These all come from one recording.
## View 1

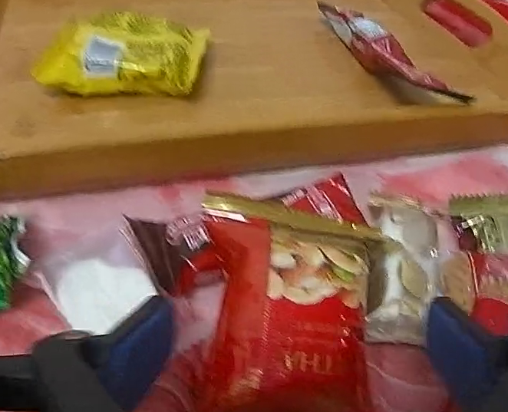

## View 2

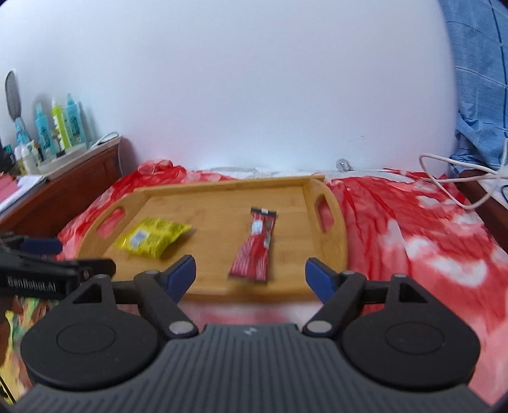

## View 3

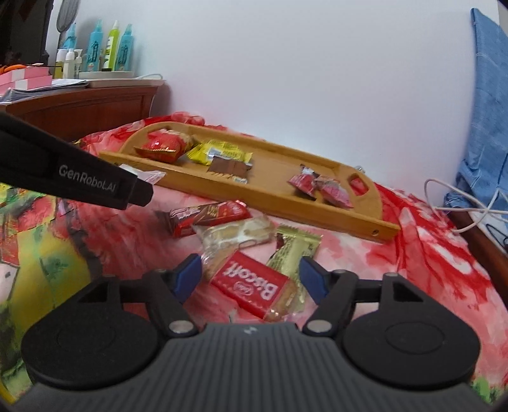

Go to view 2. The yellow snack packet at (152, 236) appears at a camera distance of 11.7 inches.
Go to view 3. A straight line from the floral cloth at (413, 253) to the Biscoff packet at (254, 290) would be 8.4 inches long.
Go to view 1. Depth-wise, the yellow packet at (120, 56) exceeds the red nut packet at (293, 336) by 4.7 inches.
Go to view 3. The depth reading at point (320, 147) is 24.8 inches.
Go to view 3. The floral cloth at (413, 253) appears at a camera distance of 9.2 inches.
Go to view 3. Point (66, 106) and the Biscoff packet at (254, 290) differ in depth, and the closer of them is the Biscoff packet at (254, 290).
